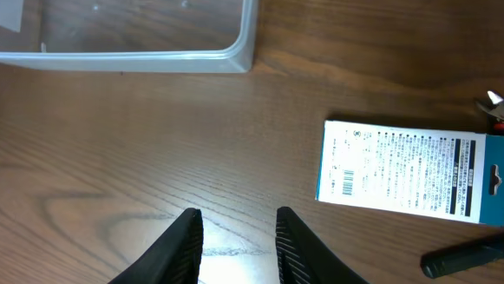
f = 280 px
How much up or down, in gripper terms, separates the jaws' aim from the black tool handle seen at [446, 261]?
To line the gripper up with the black tool handle seen at [446, 261] in its own frame, it must move 139 mm down.
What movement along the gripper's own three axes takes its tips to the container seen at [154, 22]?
To land the fingertips on the container seen at [154, 22], translate the gripper 97 mm left, 45 mm up and 285 mm forward.
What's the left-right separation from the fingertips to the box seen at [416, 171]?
In the left-right direction, the box seen at [416, 171] is displaced from the claw by 159 mm right.
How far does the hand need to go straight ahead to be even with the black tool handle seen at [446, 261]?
The approach-axis offset between the TCP and the black tool handle seen at [446, 261] is 104 mm.
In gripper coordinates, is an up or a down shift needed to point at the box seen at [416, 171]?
For pointing at the box seen at [416, 171], the required vertical shift in the gripper's own frame is down.
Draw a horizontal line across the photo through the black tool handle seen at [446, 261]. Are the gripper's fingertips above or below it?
In the photo, the gripper's fingertips are above the black tool handle seen at [446, 261].
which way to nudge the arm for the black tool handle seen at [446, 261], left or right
In this image, the black tool handle seen at [446, 261] sits on the gripper's right.
